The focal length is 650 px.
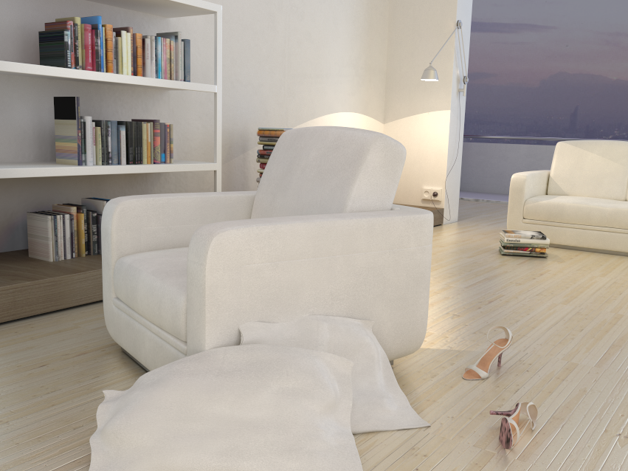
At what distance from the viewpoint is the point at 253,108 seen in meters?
4.94

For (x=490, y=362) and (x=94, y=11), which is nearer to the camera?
(x=490, y=362)

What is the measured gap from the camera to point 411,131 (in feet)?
20.9

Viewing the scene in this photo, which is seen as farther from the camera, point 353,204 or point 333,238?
point 353,204

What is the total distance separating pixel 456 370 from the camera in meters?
2.36

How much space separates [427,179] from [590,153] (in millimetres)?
1507

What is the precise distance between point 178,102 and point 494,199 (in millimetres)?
5522

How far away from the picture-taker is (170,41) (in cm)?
373

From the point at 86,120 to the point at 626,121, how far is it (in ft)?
39.7

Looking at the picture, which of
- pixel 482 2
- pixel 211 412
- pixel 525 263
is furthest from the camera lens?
pixel 482 2

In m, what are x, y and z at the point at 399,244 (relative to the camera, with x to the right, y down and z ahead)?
(0.28, 0.03, 2.15)

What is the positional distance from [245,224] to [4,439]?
0.86 metres

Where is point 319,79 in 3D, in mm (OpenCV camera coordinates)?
(51, -1325, 5591)

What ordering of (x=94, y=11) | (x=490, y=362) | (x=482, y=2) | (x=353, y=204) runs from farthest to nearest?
1. (x=482, y=2)
2. (x=94, y=11)
3. (x=490, y=362)
4. (x=353, y=204)

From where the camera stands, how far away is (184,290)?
6.35 feet

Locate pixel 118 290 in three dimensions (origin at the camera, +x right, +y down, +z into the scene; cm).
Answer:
(-70, 20, 236)

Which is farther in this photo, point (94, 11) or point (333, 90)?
point (333, 90)

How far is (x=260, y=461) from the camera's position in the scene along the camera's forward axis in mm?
1571

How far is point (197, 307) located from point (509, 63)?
469 inches

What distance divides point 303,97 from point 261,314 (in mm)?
3806

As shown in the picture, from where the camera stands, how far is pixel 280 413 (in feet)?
5.39

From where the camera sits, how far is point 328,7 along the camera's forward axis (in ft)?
18.3

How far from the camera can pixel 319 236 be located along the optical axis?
6.42ft
